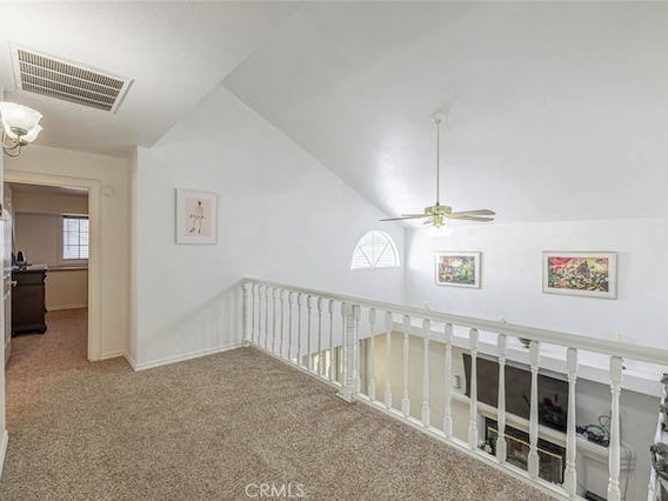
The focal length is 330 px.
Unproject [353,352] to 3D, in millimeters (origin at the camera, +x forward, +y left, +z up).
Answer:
(2853, -169, -881)

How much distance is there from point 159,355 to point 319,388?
1.89 metres

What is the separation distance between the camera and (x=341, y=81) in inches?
143

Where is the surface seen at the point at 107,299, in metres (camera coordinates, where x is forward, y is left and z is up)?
(3.79, 2.60, -0.56)

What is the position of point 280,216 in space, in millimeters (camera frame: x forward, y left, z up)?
(4749, 770, 483)

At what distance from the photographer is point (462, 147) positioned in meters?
4.14

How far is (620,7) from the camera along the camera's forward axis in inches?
90.4

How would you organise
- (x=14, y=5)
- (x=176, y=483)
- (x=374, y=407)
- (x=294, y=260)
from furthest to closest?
(x=294, y=260), (x=374, y=407), (x=176, y=483), (x=14, y=5)

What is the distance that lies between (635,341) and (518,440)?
7.48 ft

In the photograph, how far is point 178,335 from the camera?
378 centimetres

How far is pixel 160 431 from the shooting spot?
234 centimetres

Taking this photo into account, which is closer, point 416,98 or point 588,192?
point 416,98

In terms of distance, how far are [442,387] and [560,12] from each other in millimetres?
6112

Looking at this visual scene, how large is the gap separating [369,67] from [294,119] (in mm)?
1403

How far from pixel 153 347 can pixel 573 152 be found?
16.8 feet

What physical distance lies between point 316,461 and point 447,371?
103 centimetres

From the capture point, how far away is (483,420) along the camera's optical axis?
5.82m

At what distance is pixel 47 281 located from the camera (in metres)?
6.46

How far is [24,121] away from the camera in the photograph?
1.81 metres

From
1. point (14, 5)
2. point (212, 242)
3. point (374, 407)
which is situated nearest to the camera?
point (14, 5)

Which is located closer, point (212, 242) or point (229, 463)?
point (229, 463)

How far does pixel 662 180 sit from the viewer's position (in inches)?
145

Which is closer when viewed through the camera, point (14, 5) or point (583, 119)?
point (14, 5)
